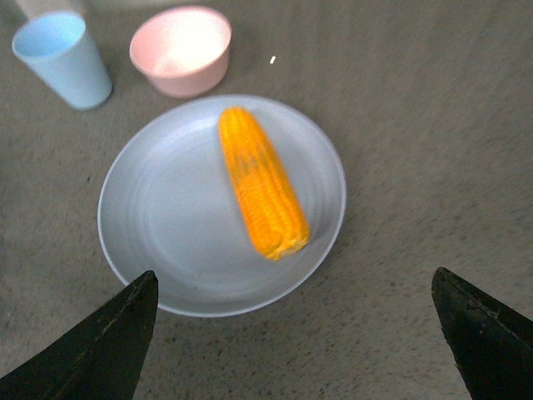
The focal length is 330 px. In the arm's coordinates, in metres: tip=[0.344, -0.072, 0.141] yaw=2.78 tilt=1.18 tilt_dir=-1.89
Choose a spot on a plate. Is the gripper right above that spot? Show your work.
Plate: pixel (171, 221)
Going straight down, the gripper lands at: (295, 382)
Gap right in the image: about -0.112 m
Gap up in the image: about 0.133 m
Image right, in the arm's axes = (cos(yaw), sin(yaw)) = (cos(2.78), sin(2.78)) = (-0.935, 0.354)
Image up, in the arm's axes = (-sin(yaw), cos(yaw)) = (-0.354, -0.935)
Move = gap right * image right + gap up * image up = -0.112 * (-0.935, 0.354) + 0.133 * (-0.354, -0.935) = (0.058, -0.164) m
New position = tip + move = (0.344, -0.072) + (0.058, -0.164) = (0.402, -0.236) m
Distance to move = sqrt(0.058^2 + (-0.164)^2) = 0.174 m
Lined up (within 0.02 m)? 0.174 >= 0.02, so no
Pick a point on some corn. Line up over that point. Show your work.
Corn: pixel (271, 210)
Going straight down, the gripper lands at: (295, 382)
Gap right in the image: about -0.014 m
Gap up in the image: about 0.111 m
Image right, in the arm's axes = (cos(yaw), sin(yaw)) = (cos(2.78), sin(2.78)) = (-0.935, 0.354)
Image up, in the arm's axes = (-sin(yaw), cos(yaw)) = (-0.354, -0.935)
Move = gap right * image right + gap up * image up = -0.014 * (-0.935, 0.354) + 0.111 * (-0.354, -0.935) = (-0.026, -0.109) m
New position = tip + move = (0.344, -0.072) + (-0.026, -0.109) = (0.318, -0.181) m
Distance to move = sqrt((-0.026)^2 + (-0.109)^2) = 0.112 m
Lined up to begin with (within 0.02 m)? 0.112 >= 0.02, so no
